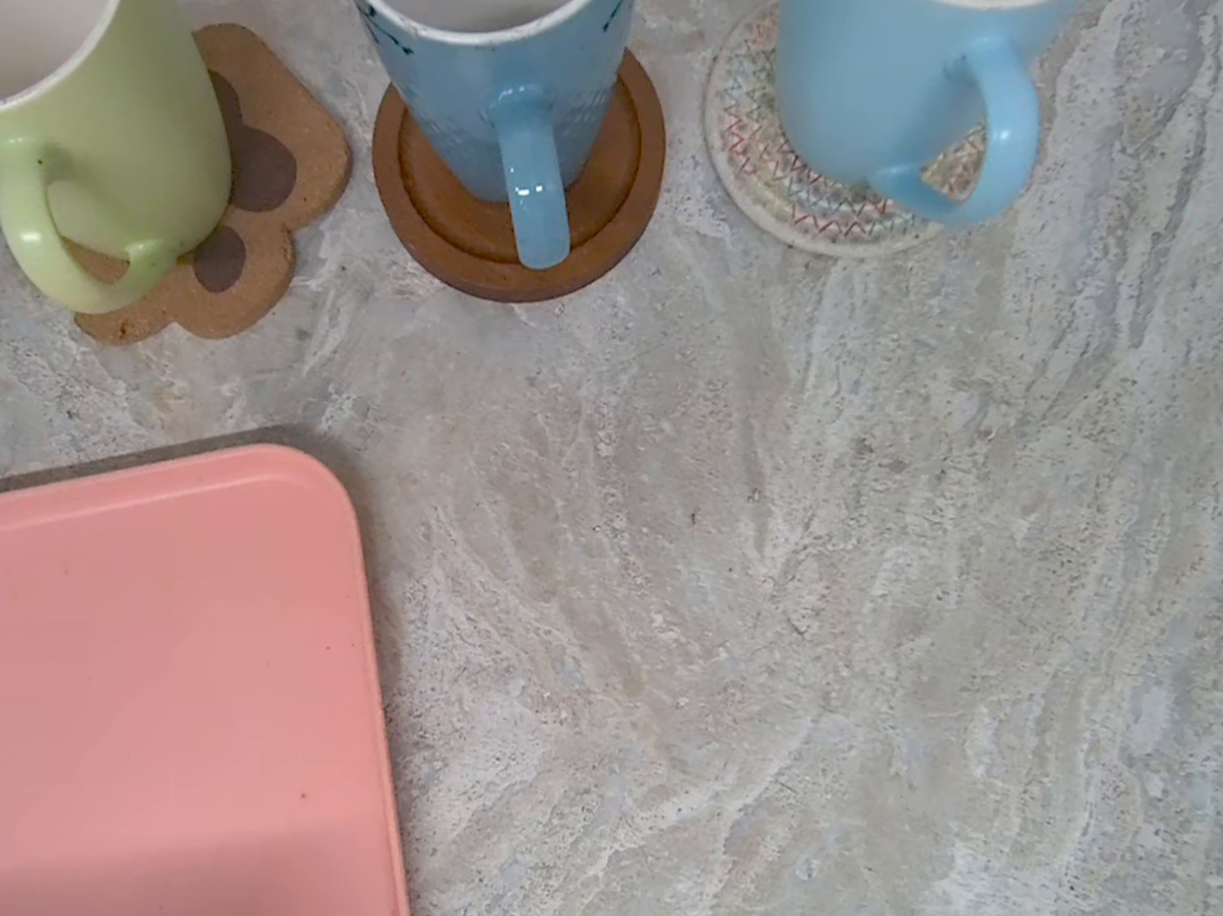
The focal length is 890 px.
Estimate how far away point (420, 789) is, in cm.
30.0
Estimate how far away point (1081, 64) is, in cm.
34.2
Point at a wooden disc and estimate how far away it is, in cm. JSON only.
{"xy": [453, 230], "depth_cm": 33.1}
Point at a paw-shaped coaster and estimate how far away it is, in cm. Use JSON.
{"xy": [222, 286], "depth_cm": 33.2}
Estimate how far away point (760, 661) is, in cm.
30.3
